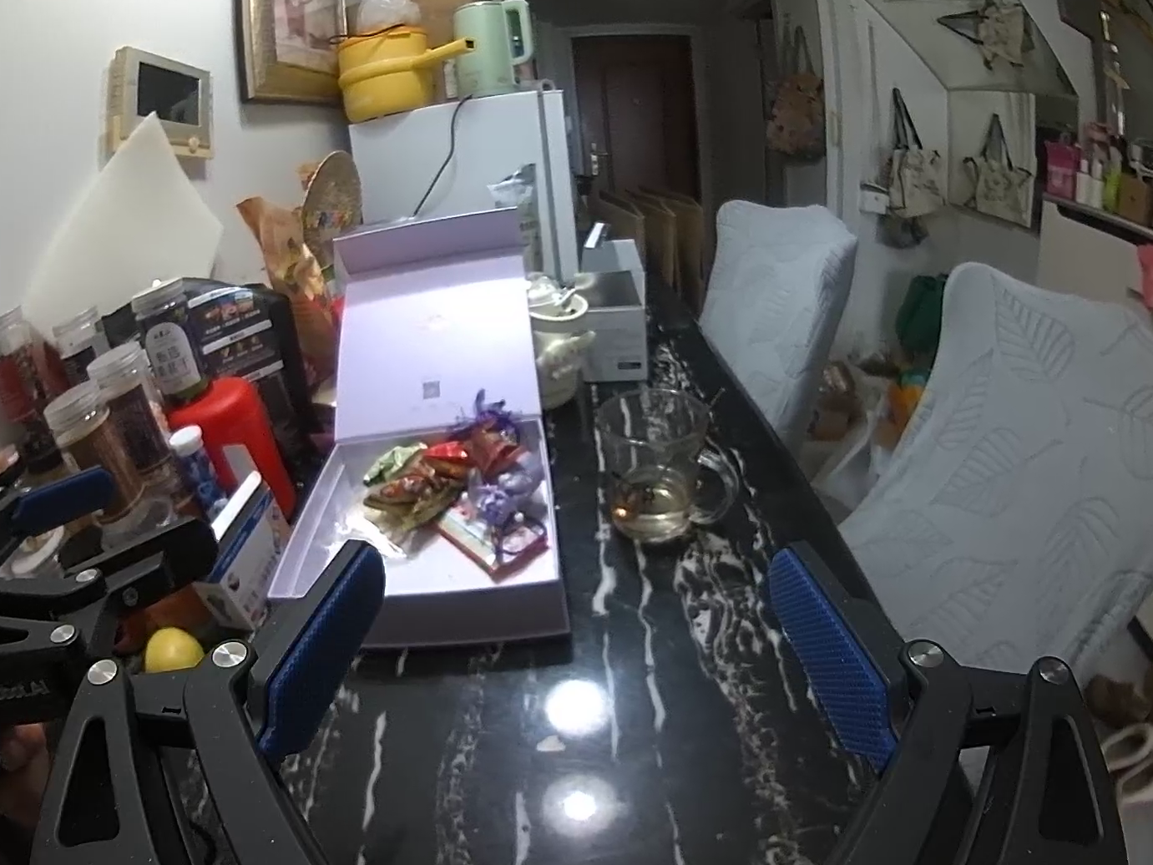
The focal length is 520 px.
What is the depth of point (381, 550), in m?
0.426
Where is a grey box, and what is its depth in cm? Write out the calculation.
Pixel: (619, 357)
Endpoints: (608, 272), (616, 381)
Apparent size = sqrt((616 - 608)**2 + (381 - 272)**2) = 109 px
True size ~ 15.0 cm
Distance = focal length * true size / apparent size = 520 * 15.0 / 109 = 71.6 cm
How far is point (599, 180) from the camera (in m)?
3.829
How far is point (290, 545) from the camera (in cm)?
36.6
